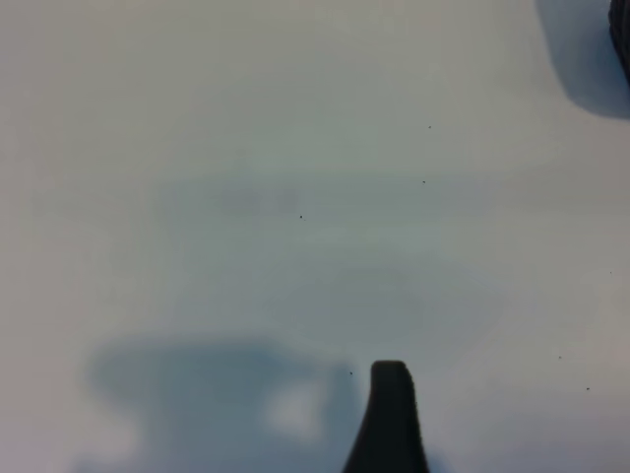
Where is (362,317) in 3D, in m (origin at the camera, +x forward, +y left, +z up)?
(0.306, -0.025, -0.057)

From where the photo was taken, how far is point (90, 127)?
38.5cm

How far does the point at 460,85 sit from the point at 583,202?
129 millimetres

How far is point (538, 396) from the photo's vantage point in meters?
0.281

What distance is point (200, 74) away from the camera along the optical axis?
1.348 feet

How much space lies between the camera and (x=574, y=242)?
32.8 cm

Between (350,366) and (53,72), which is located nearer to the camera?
(350,366)

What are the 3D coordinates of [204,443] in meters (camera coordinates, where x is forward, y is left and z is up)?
(0.273, 0.062, -0.118)

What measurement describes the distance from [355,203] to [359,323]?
0.085 m

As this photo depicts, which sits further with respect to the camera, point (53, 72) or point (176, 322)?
point (53, 72)

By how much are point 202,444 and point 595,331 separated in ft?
0.759

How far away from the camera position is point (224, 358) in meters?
0.296

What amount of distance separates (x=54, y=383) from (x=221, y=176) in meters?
0.163

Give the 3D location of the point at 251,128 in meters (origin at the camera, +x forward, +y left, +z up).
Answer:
(0.381, 0.052, 0.071)

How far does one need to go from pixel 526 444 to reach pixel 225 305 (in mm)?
184

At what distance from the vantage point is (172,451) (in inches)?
10.69

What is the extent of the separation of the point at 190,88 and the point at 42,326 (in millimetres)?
204

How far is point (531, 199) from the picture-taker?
1.130ft

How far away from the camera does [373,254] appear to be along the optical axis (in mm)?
327

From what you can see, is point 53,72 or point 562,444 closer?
point 562,444

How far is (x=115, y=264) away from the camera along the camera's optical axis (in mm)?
328
